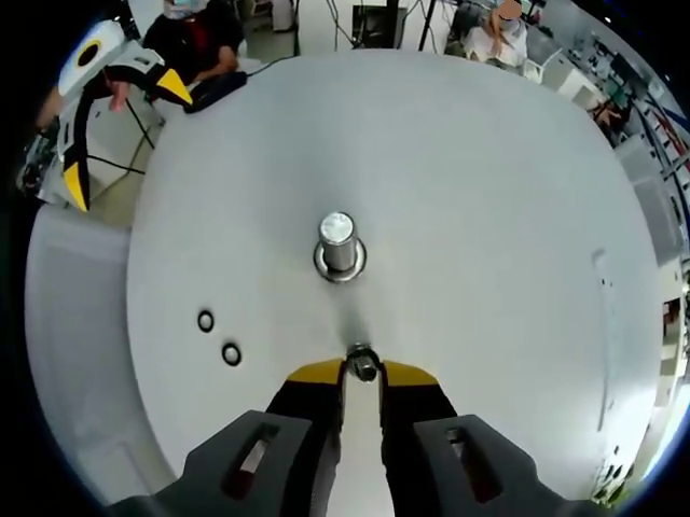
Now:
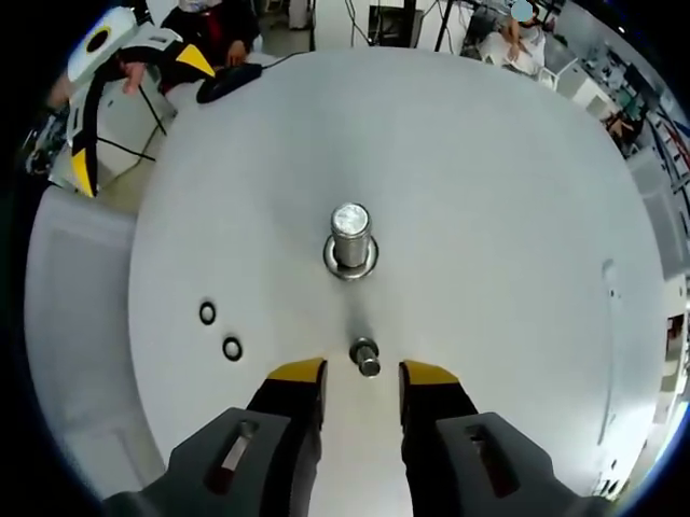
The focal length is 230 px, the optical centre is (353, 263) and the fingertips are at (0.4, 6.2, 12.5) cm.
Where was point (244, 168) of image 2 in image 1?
[232, 178]
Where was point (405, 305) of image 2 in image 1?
[396, 305]
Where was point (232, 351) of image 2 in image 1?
[231, 356]
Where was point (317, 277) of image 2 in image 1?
[308, 282]
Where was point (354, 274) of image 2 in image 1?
[344, 276]
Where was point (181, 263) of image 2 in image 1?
[177, 273]
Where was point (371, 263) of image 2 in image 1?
[360, 265]
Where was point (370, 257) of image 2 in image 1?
[359, 260]
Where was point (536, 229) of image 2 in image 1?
[523, 224]
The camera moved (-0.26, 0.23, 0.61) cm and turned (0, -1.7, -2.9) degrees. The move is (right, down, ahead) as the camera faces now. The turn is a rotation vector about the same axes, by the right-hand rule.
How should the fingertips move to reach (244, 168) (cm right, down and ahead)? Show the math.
Same point in image 1: (232, 178)
Lens distortion: too large to triangulate
Depth by eye ~ 19.2 cm
Right of the camera ~ -10.6 cm
Down from the camera ~ -9.3 cm
From the fingertips = (right, down, depth) - fingertips = (-10.6, -9.3, 19.2) - (0.4, 6.2, 12.5) = (-11.0, -15.5, 6.7) cm
Between the fingers? no
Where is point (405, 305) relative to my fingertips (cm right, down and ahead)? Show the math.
Same point in image 1: (396, 305)
Lens distortion: small
With the camera's turn undone = (396, 305) rotated by (0, 1.7, 2.9) degrees = (401, 308)
Parallax in x = 401 - 405 = -4 px, too small to triangulate
Depth by eye ~ 15.7 cm
Right of the camera ~ 3.7 cm
Down from the camera ~ 3.0 cm
From the fingertips = (right, down, depth) - fingertips = (3.7, 3.0, 15.7) - (0.4, 6.2, 12.5) = (3.3, -3.2, 3.2) cm
Between the fingers? no
